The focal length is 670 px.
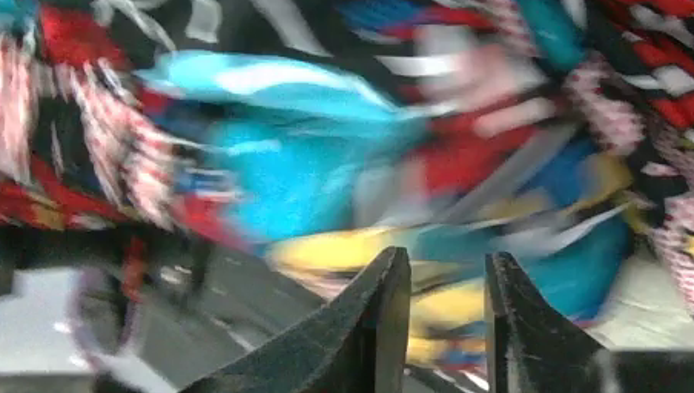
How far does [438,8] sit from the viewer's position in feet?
0.550

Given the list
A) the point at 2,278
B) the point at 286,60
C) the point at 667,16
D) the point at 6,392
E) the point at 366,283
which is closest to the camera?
the point at 6,392

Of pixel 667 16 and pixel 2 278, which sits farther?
pixel 2 278

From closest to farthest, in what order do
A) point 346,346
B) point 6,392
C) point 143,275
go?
point 6,392 < point 346,346 < point 143,275

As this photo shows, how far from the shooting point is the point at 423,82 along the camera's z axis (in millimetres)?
162

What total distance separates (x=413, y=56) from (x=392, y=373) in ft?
0.255

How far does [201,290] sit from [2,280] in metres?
0.110

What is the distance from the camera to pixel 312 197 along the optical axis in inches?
6.62

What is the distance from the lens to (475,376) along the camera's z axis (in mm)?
307

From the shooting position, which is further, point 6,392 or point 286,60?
point 286,60

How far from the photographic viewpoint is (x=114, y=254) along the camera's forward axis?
497mm

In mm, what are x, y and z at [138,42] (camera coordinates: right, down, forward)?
(-49, -38, 173)

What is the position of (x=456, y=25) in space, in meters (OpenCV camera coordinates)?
(0.028, -0.044, 0.168)

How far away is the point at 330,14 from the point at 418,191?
48 mm

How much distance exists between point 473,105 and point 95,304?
0.438m

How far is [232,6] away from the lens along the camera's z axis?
0.536 ft

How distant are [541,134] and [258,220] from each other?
7.9 cm

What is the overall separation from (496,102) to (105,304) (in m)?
0.426

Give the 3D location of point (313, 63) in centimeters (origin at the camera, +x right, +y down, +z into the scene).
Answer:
(-0.7, -3.1, 15.9)

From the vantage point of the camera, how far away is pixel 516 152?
0.581 ft

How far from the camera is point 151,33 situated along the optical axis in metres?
0.171

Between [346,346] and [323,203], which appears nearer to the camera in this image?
[346,346]

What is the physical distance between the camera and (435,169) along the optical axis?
0.551 ft
